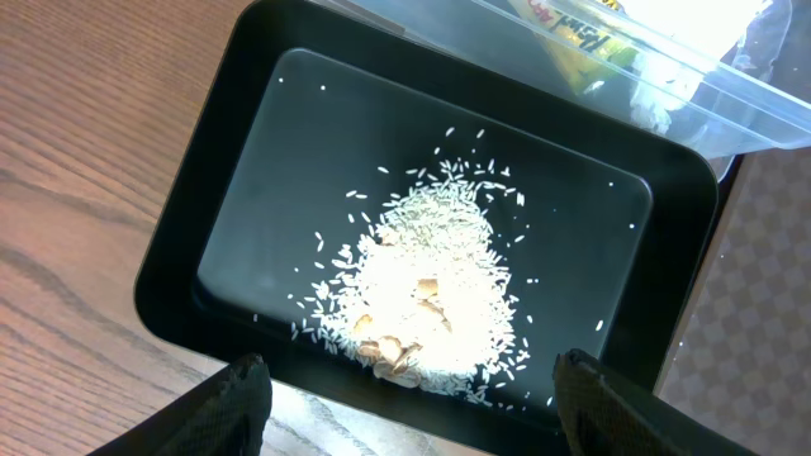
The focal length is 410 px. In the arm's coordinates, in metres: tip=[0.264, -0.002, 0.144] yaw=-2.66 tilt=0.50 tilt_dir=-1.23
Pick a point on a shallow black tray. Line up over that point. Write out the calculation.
Shallow black tray: at (297, 43)
Where the gripper would land: (387, 296)
Offset right in the picture: about -0.055 m
Offset up in the picture: about 0.147 m
Picture right, in the arm's axes = (cos(yaw), sin(yaw)) = (cos(-2.66), sin(-2.66)) = (-0.886, -0.463)
Picture up, in the arm's axes = (-sin(yaw), cos(yaw)) = (0.463, -0.886)
Move = offset right * picture right + offset up * picture up = -0.055 * (-0.886, -0.463) + 0.147 * (0.463, -0.886) = (0.117, -0.105) m
Goal = tip + move = (0.264, -0.002) + (0.117, -0.105) = (0.381, -0.107) m
Distance to move = sqrt(0.117^2 + (-0.105)^2) = 0.157 m
Lined up before moving (within 0.02 m)? 0.157 >= 0.02, so no
